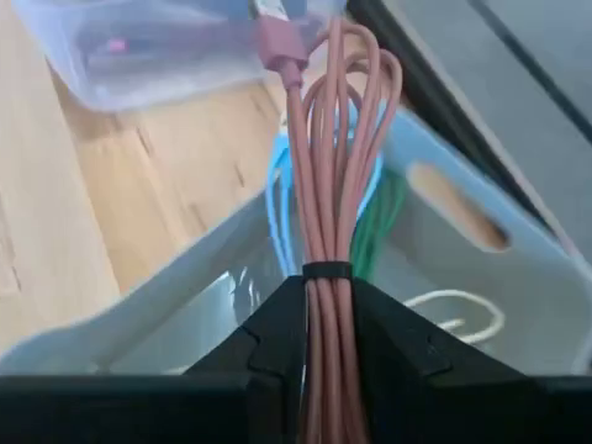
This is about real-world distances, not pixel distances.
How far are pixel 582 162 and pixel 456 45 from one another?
681 mm

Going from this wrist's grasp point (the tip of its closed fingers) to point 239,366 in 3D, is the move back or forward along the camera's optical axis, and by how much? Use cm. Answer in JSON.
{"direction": "back", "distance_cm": 4.9}

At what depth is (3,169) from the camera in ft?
0.720

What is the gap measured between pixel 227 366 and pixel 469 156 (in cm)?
23.9

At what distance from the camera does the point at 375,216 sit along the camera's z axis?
187 mm

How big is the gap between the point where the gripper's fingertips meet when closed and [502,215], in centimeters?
10.9

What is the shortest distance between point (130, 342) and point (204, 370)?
0.147 m

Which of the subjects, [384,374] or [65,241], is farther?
[65,241]

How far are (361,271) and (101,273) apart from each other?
0.436 feet

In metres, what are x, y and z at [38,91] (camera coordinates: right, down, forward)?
(-0.160, -0.081, 0.244)

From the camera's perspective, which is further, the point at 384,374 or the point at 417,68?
the point at 417,68

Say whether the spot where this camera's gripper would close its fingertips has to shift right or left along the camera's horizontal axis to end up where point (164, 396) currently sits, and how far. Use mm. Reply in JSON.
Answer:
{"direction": "left", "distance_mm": 20}

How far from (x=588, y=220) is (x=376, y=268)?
153.0 centimetres

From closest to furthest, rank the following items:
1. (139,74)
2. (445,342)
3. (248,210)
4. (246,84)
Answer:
1. (445,342)
2. (248,210)
3. (139,74)
4. (246,84)

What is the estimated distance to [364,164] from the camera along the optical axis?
10.8 cm

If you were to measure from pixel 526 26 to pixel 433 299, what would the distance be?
2.080 metres

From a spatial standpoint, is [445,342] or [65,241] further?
[65,241]

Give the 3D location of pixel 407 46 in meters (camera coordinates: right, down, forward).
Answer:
(0.080, -0.126, 0.289)

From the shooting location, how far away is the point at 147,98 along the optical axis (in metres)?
0.250

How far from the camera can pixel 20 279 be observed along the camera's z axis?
0.646 feet

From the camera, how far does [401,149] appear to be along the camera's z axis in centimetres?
18.9

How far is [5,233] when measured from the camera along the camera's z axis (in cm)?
20.5

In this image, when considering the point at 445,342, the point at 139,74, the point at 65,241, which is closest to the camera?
the point at 445,342

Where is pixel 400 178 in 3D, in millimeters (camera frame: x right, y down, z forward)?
(50, -21, 194)

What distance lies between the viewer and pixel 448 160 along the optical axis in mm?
182

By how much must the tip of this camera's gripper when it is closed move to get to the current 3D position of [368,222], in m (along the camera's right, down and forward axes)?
(0.025, -0.019, 0.076)

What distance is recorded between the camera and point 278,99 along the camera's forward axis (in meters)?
0.272
